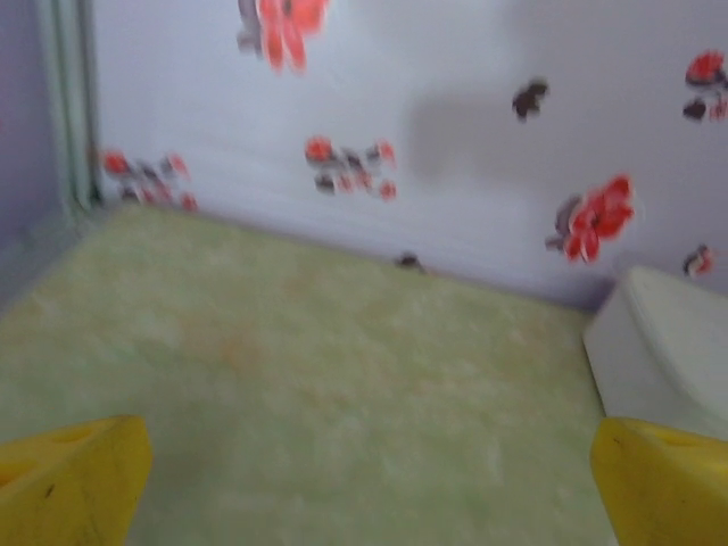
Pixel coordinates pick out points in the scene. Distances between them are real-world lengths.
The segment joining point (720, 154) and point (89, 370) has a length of sixty-five centimetres.
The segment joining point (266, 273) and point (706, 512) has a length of forty-three centimetres.
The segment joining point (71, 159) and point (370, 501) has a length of forty-nine centimetres.
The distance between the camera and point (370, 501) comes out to twenty-nine centimetres.
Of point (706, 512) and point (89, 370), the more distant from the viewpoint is point (89, 370).
